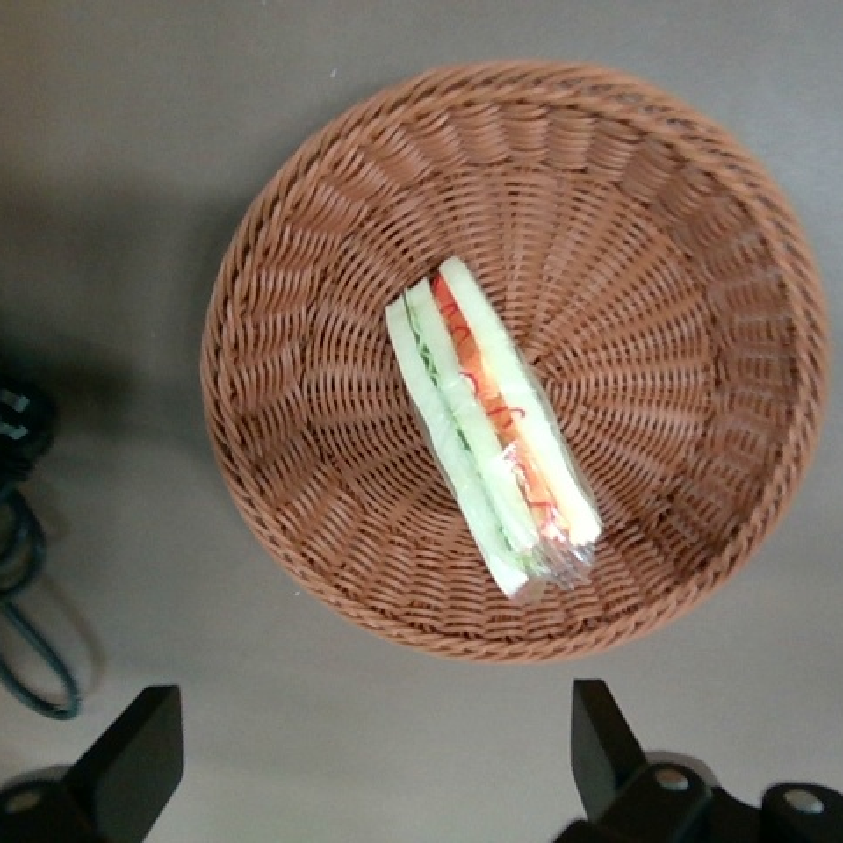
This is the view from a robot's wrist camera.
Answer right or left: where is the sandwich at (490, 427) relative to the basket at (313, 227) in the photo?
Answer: Right.
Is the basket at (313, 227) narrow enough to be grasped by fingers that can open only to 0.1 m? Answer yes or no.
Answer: No.
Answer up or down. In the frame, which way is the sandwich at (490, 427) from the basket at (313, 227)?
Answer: Down.
